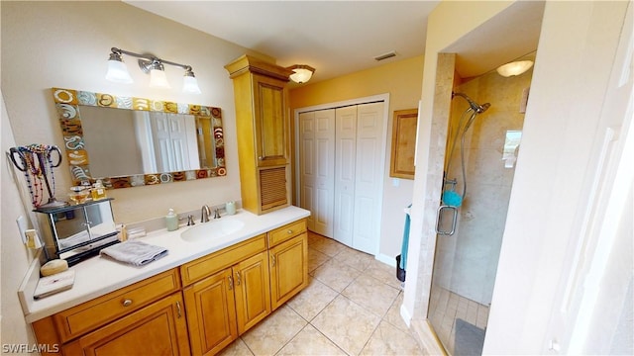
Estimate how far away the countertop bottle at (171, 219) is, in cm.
151.8
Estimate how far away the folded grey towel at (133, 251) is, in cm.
115.0
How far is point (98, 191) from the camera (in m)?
1.217
